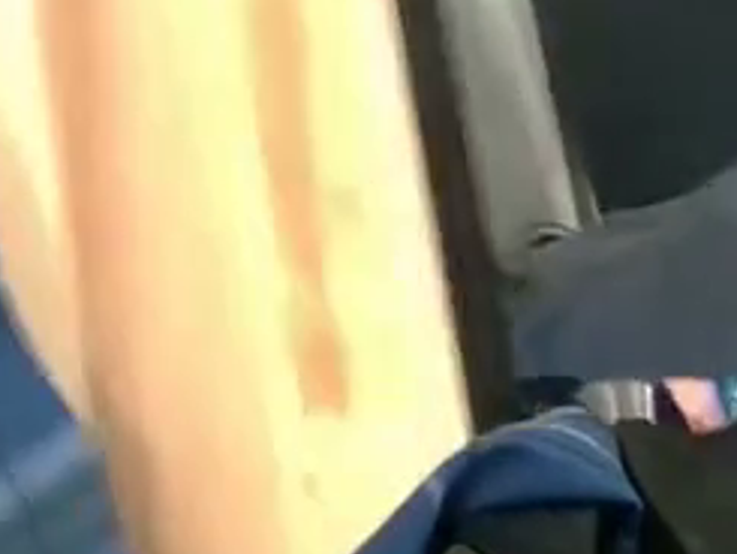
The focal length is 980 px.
Out of the surface at 582,537 and the surface at 263,417, the one further from the camera is the surface at 263,417.
Seen from the camera, of the surface at 672,103 and the surface at 392,161 the further one is the surface at 672,103.
Seen from the camera, the surface at 275,67 lies at a depth of 21.1 cm.
